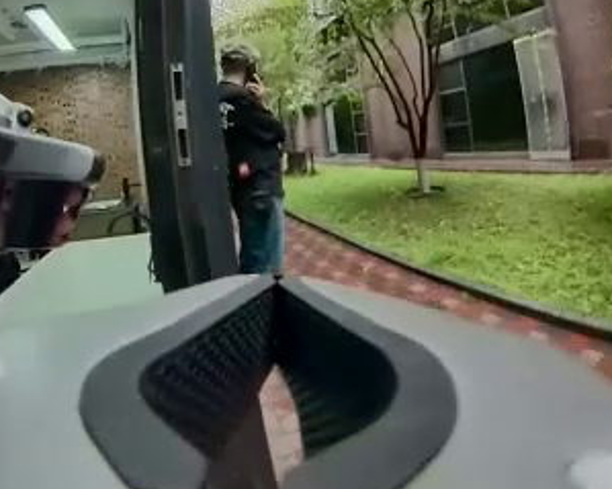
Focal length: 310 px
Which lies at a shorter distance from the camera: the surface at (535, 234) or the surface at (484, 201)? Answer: surface at (535, 234)
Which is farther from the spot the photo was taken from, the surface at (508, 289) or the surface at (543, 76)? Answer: surface at (543, 76)
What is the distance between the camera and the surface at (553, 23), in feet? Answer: 13.4
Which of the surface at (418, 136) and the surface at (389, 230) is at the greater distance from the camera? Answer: surface at (418, 136)
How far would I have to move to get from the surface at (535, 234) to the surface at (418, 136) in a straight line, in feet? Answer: 8.0
